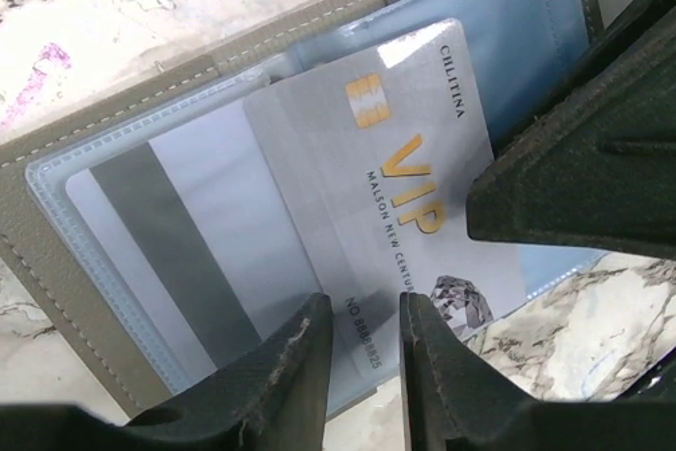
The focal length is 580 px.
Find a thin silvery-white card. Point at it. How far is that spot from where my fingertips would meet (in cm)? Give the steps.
Where the fingertips would meet: pixel (367, 306), depth: about 14.9 cm
Thin silvery-white card: pixel (368, 128), depth: about 14.0 cm
Forward = object depth - fingertip depth = 14.0 - 14.9 = -0.9 cm
Right of the fingertips: about 0.0 cm
Down from the fingertips: about -4.4 cm
Total distance = sqrt(forward^2 + right^2 + down^2) = sqrt((-0.9)^2 + 0.0^2 + (-4.4)^2) = 4.5 cm
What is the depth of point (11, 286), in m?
0.129
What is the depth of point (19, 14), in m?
0.116
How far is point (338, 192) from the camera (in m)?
0.144
